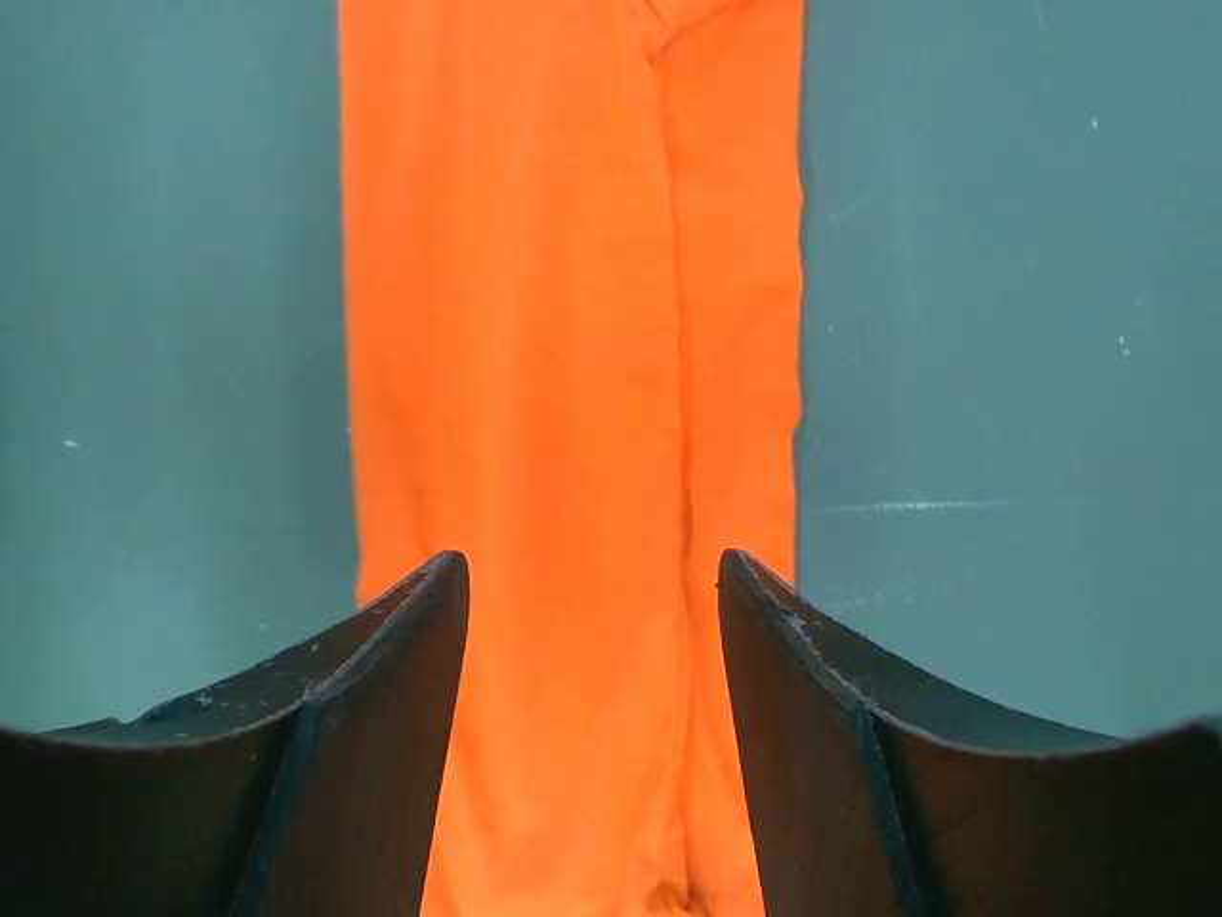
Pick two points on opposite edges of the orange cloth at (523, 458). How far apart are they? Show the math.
Actual size ≈ 17.5 cm
Endpoints: (354, 458), (791, 458)
Apparent size = 791 - 354 = 437 px
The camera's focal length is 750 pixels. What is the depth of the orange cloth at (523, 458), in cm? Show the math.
Depth = focal length * actual size / apparent size = 750 * 17.5 / 437 = 30.0 cm
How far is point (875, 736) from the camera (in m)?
0.069
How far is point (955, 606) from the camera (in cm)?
28.9
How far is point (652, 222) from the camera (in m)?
0.293
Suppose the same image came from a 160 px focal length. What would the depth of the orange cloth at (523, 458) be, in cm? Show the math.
Depth = focal length * actual size / apparent size = 160 * 17.5 / 437 = 6.4 cm
